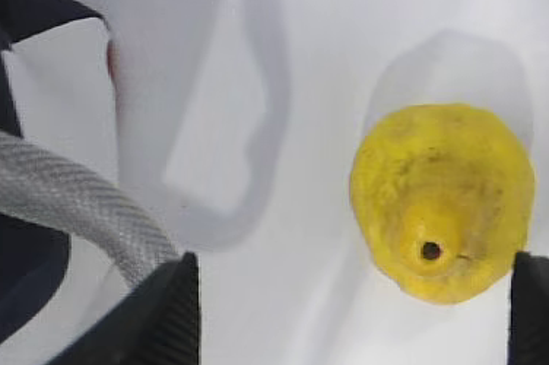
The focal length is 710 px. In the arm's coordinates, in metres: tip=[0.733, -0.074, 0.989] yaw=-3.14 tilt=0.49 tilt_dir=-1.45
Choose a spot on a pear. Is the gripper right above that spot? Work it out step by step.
Pear: at (441, 202)
Going straight down, the gripper lands at: (365, 252)
Error right in the picture ≈ 0.024 m
Error up in the picture ≈ 0.018 m
Picture right, in the arm's axes = (cos(yaw), sin(yaw)) = (cos(-3.14), sin(-3.14)) = (-1.000, -0.002)
Picture up, in the arm's axes = (-sin(yaw), cos(yaw)) = (0.002, -1.000)
Move = error right × picture right + error up × picture up = 0.024 × (-1.000, -0.002) + 0.018 × (0.002, -1.000) = (-0.024, -0.018) m
Goal = tip + move = (0.733, -0.074) + (-0.024, -0.018) = (0.709, -0.092) m
Distance to move = √((-0.024)² + (-0.018)²) = 0.030 m
Lined up (within 0.02 m)? 0.030 ≥ 0.02, so no
